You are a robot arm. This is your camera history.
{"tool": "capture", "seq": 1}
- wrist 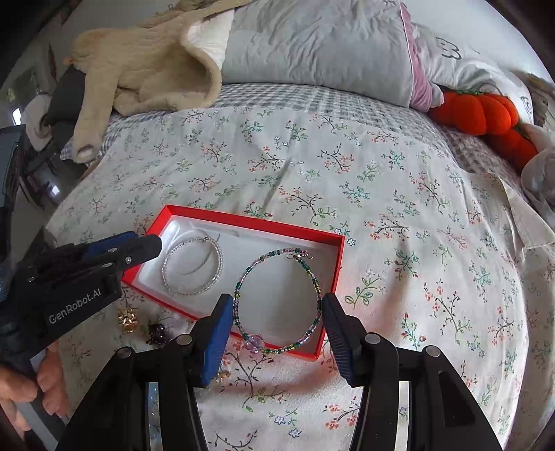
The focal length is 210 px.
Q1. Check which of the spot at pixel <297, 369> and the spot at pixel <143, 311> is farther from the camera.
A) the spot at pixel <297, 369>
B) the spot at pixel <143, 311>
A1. B

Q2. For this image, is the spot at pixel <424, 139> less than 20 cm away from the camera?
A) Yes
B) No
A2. B

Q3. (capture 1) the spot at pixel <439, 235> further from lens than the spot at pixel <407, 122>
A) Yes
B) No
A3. B

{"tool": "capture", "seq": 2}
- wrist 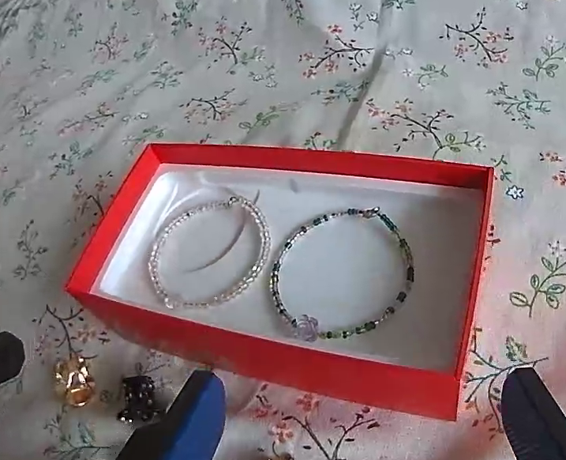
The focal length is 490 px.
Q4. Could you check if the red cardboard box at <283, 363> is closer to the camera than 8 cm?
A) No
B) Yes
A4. A

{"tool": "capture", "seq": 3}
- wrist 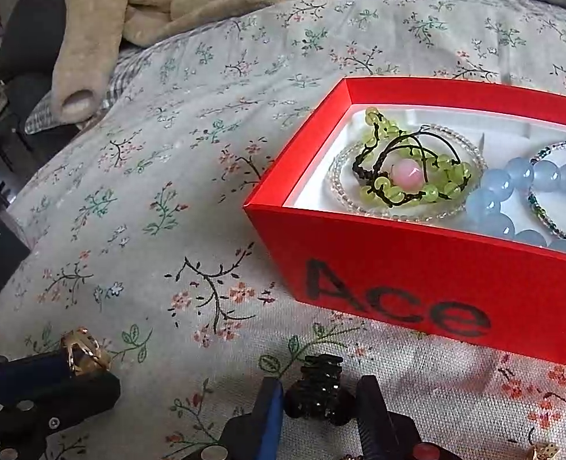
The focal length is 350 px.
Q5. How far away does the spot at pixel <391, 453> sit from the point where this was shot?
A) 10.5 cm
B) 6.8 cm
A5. B

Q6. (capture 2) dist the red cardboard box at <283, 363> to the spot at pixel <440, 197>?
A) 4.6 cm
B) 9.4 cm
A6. B

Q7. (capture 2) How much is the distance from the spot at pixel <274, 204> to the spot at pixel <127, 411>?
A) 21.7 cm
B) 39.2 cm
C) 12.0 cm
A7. C

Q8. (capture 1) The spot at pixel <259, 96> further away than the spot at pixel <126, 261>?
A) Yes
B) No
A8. A

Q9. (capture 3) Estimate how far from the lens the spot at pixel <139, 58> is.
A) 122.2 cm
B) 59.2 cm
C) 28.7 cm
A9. B

